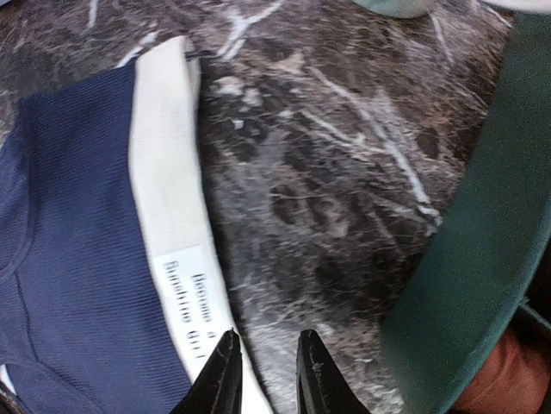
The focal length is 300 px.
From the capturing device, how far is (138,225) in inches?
5.56

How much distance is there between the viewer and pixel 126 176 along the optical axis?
0.464 ft

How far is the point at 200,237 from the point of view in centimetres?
13.8

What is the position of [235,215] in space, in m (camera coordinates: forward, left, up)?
(0.145, 0.016, -0.004)

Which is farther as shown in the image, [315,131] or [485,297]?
[315,131]

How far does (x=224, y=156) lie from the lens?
0.146 metres

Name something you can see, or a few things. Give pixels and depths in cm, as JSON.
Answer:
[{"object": "waistband", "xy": [168, 216], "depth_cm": 13.9}]

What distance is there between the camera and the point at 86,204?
145 millimetres

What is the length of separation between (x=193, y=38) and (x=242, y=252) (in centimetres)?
12.5

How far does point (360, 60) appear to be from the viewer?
143 mm

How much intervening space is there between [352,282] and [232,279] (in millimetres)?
60

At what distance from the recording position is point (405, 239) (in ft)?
0.454

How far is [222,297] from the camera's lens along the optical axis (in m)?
0.137

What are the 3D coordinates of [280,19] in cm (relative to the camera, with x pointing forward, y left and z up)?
(14.7, -0.7, 10.8)

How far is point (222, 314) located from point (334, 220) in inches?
2.80

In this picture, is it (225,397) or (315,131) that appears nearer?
(225,397)

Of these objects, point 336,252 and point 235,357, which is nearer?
point 235,357

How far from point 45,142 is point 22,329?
0.438 ft
